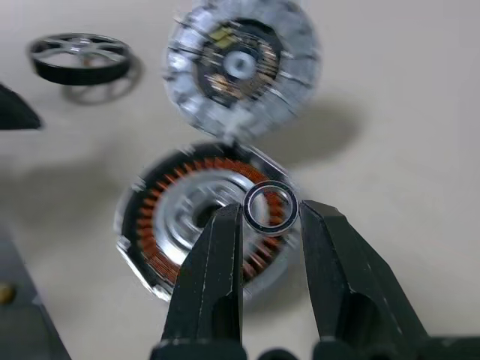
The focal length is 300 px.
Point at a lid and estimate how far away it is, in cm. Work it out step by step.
Position in the image: (242, 56)
Edges: (166, 71), (316, 71)
Span in pixels = 316 - 166 = 150 px
Physical span ≈ 8.6 cm
Distance from the camera = focal length · physical span / span in pixels = 300 · 8.6 / 150 = 17.2 cm
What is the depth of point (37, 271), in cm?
16.8
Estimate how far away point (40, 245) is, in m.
0.177
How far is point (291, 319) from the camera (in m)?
0.139
